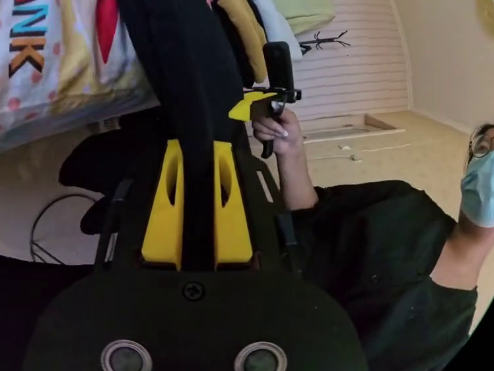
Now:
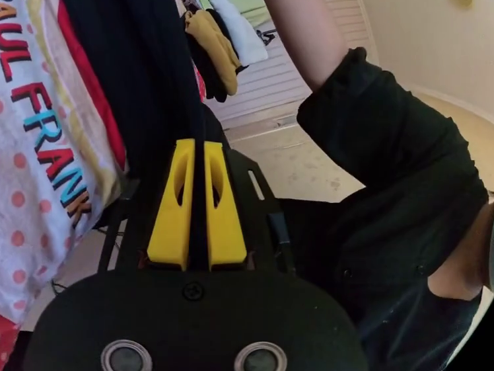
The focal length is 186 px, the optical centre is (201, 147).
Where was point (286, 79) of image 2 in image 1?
[317, 93]
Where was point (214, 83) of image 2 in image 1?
[243, 63]
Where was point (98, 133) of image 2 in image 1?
[88, 5]
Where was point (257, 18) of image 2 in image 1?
[298, 27]
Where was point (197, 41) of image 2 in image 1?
[227, 15]
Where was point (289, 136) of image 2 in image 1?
[313, 150]
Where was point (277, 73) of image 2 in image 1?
[309, 87]
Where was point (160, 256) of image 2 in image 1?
on the gripper
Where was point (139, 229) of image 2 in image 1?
on the gripper
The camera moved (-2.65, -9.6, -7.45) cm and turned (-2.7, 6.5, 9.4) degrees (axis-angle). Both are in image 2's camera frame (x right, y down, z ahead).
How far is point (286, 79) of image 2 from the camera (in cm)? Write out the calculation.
Same point in image 1: (317, 93)
Lens distortion: too large to triangulate
Depth by eye ~ 248.9 cm
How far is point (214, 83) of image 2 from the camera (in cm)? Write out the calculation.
Same point in image 1: (243, 63)
Lens distortion: too large to triangulate
Depth by eye ~ 70.3 cm
